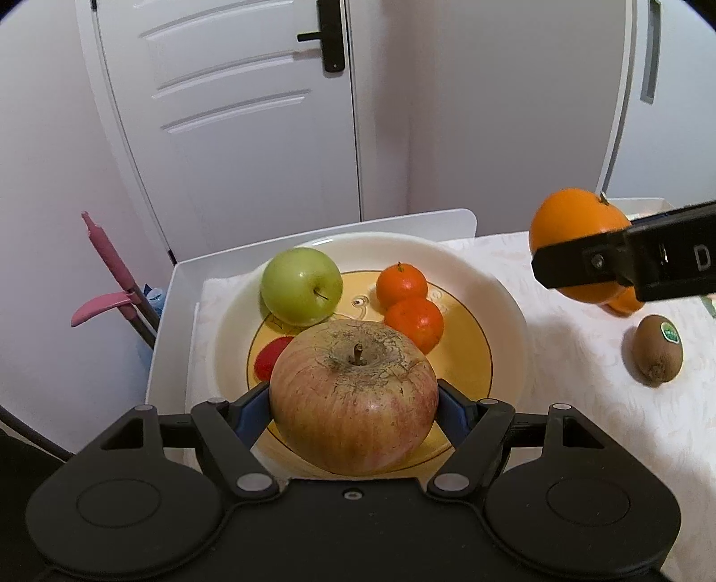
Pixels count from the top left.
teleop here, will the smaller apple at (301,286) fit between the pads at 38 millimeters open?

no

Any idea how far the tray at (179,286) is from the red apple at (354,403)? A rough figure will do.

198 millimeters

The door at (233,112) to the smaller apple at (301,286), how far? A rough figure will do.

949 millimeters

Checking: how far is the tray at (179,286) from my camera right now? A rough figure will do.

239 millimeters

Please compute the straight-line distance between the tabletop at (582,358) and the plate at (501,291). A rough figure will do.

86 millimeters

